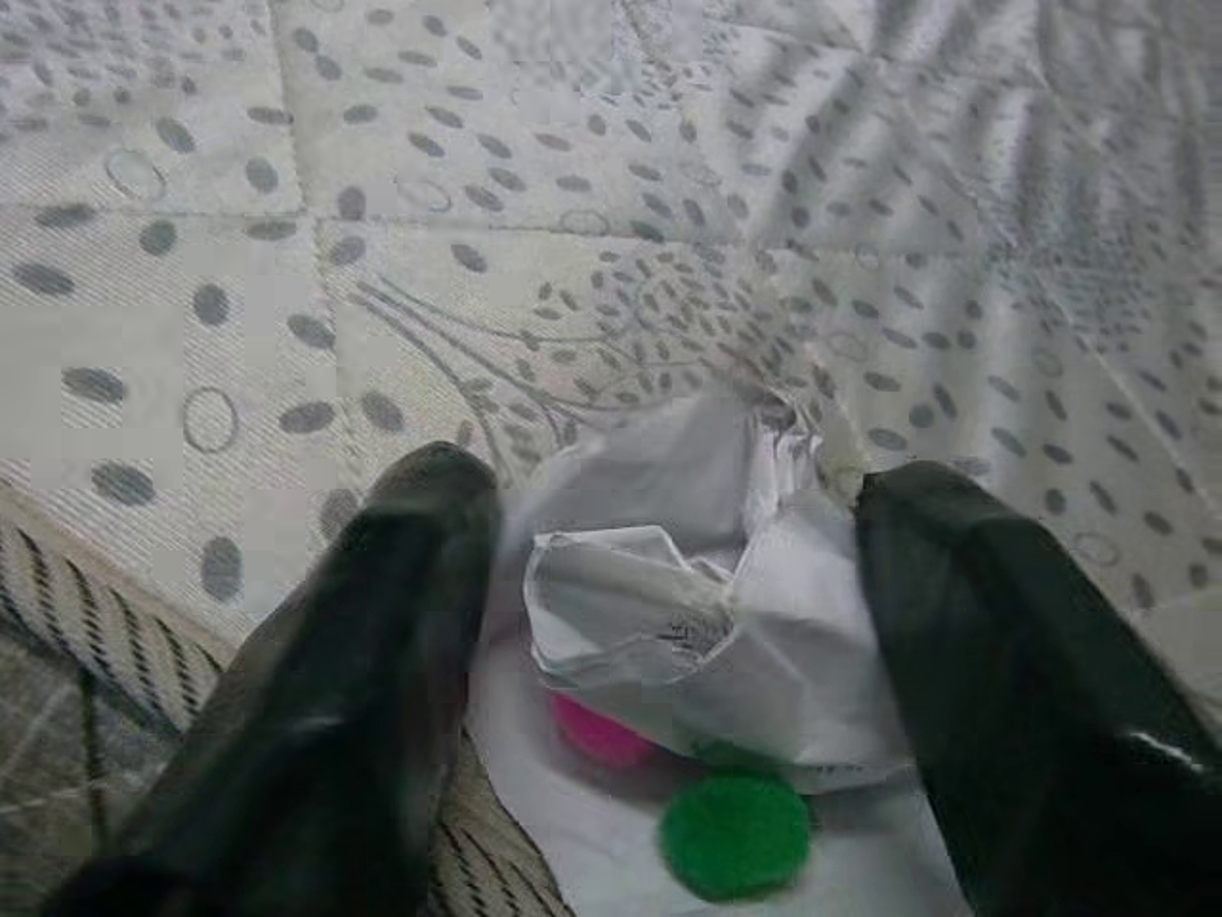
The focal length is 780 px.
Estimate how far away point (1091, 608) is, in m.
0.07
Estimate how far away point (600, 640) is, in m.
0.09
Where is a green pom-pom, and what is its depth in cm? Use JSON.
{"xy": [736, 833], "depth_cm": 9.1}
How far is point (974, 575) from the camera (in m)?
0.07
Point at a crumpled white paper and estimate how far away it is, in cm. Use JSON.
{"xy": [707, 595], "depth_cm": 8.6}
